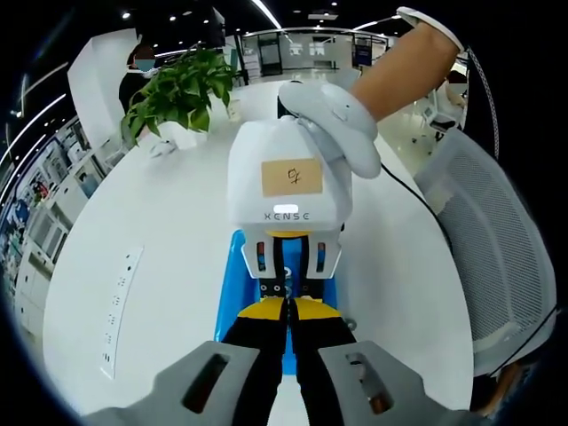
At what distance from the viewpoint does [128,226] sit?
0.332 meters

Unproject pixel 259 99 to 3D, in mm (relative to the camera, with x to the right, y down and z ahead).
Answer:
(-155, -618, 882)

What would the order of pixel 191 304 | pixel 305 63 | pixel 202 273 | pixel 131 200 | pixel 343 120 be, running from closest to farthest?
pixel 343 120 < pixel 191 304 < pixel 202 273 < pixel 131 200 < pixel 305 63

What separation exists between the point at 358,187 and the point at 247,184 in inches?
12.19

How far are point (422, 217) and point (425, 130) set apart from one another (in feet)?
9.696

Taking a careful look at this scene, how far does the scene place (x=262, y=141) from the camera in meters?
0.083

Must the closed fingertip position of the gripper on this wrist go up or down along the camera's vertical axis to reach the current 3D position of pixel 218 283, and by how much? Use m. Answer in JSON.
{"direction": "down", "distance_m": 0.042}

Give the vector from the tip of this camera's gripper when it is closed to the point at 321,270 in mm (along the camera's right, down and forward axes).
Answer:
(26, -9, 41)

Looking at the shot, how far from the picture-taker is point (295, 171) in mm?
77

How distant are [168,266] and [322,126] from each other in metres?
0.313

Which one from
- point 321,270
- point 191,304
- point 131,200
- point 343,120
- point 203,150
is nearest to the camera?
point 343,120

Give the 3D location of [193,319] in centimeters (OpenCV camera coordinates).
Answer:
(-12.9, 14.5, 20.4)

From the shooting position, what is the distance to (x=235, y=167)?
87 millimetres

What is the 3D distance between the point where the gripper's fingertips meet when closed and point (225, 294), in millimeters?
101

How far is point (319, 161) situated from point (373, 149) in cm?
2.6

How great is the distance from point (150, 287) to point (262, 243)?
24.4 centimetres

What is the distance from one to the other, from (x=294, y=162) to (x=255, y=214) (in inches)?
1.10

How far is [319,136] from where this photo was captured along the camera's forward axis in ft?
0.263

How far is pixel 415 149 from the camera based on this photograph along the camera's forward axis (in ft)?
5.851

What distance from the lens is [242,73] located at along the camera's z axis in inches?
52.22

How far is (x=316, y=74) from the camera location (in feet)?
14.324

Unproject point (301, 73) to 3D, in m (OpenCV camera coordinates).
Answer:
(0.421, -4.445, 4.740)

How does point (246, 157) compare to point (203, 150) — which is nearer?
point (246, 157)

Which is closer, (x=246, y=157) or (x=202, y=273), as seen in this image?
(x=246, y=157)

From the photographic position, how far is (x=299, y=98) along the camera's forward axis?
0.240ft

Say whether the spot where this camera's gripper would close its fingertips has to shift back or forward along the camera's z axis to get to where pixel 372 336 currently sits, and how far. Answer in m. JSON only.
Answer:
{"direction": "forward", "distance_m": 0.059}

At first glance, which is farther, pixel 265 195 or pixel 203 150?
pixel 203 150
